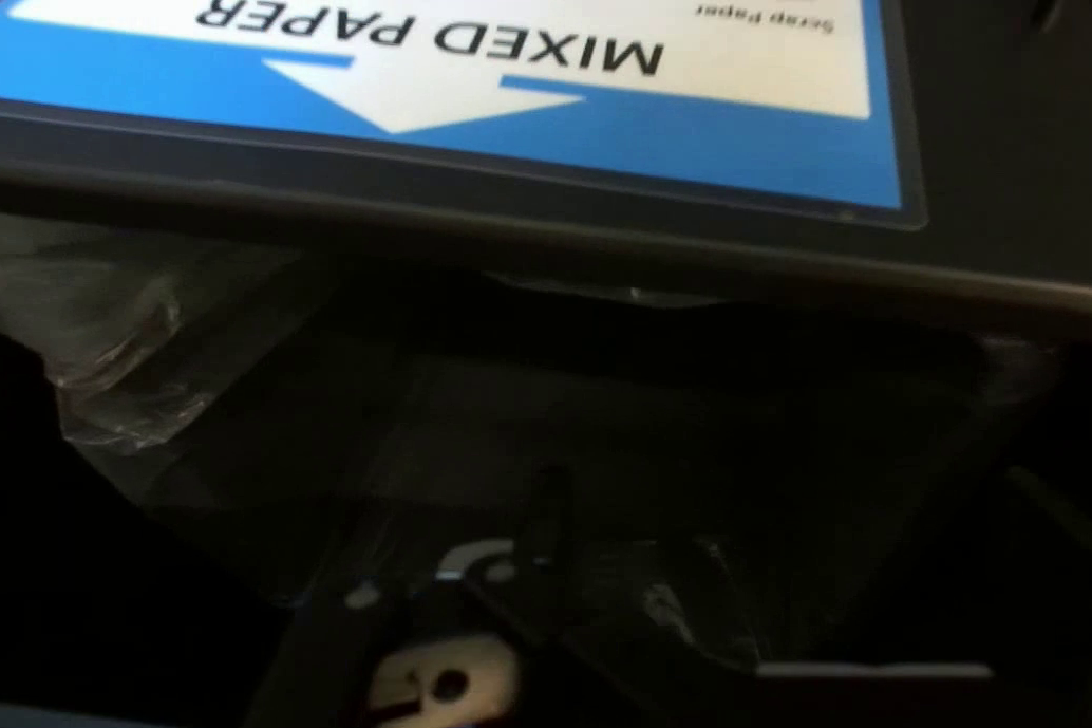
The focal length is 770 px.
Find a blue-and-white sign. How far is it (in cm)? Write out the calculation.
Pixel: (691, 91)
Endpoints: (39, 104), (891, 104)
Apparent span = 891 - 39 = 852 px
Actual span: about 23.9 cm
Distance from the camera = focal length * actual span / apparent span = 770 * 23.9 / 852 = 21.6 cm
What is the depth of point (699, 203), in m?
0.202
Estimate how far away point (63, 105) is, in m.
0.211
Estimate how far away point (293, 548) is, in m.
0.497
